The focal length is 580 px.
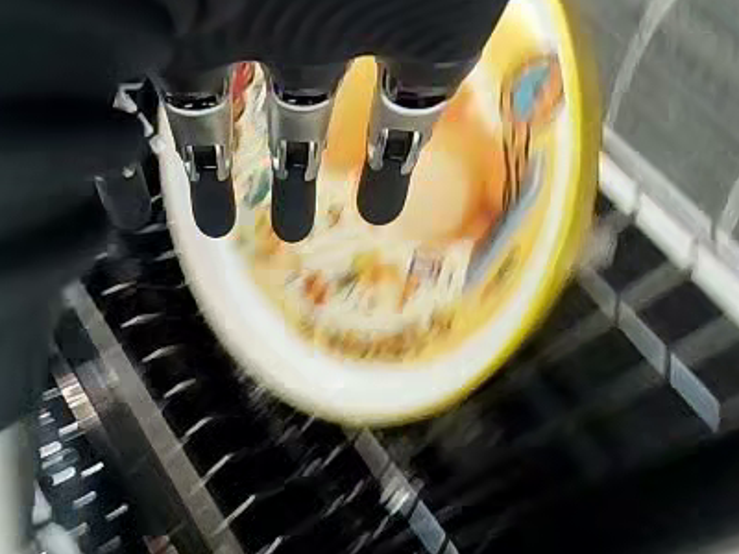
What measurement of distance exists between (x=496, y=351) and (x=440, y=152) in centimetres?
8.0

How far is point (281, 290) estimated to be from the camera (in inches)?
11.29

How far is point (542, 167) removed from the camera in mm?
216

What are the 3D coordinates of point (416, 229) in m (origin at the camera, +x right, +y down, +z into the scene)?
(0.019, -0.020, 0.260)

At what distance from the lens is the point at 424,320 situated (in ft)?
0.850

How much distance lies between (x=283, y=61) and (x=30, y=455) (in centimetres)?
6.5

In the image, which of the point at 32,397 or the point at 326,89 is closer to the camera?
the point at 32,397

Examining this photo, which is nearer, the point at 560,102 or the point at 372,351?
the point at 560,102

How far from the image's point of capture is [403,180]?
163 mm

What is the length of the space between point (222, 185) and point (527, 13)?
0.112 meters

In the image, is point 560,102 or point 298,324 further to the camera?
point 298,324

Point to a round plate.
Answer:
[433,272]

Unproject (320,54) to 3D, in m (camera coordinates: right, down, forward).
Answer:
(-0.008, -0.032, 0.088)

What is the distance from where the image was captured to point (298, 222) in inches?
6.91

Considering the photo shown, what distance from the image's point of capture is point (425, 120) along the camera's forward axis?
5.50 inches

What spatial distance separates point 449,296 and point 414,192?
0.046 meters

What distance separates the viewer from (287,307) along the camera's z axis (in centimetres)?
28.5

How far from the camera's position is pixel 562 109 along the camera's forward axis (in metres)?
0.202
